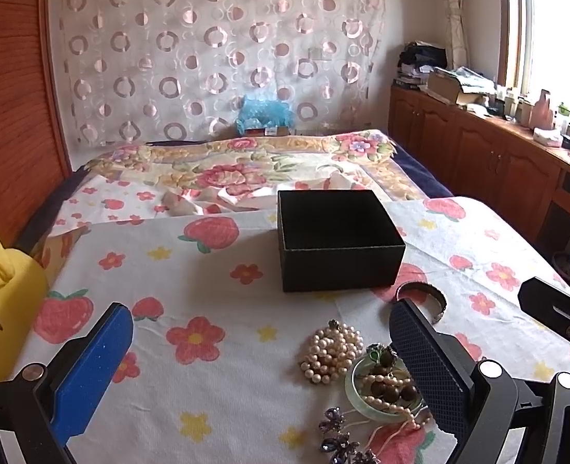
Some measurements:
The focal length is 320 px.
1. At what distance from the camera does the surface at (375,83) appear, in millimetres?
2103 mm
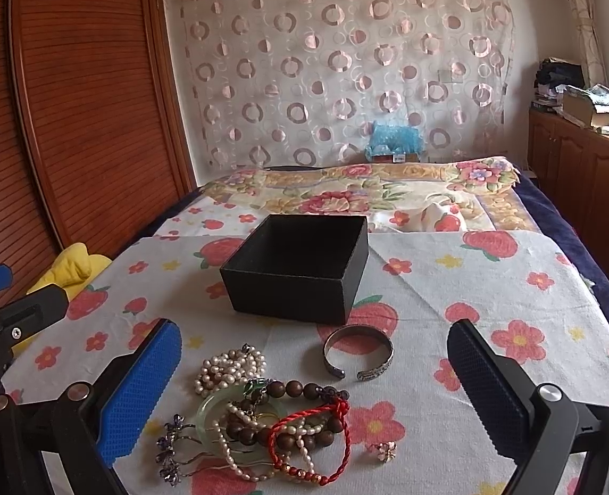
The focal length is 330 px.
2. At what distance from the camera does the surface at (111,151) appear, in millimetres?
1001 mm
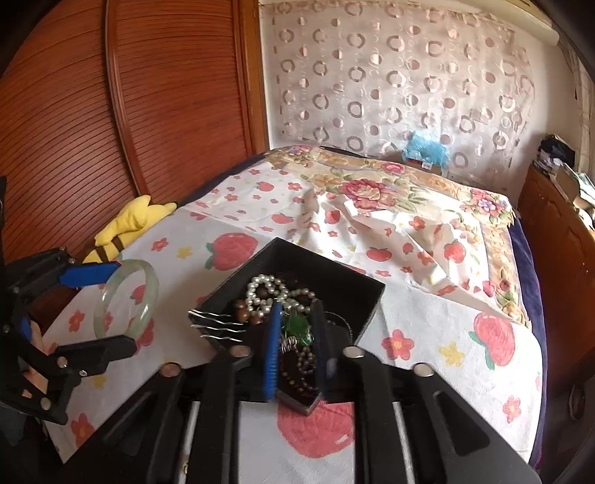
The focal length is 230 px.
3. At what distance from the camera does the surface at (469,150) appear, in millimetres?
1300 mm
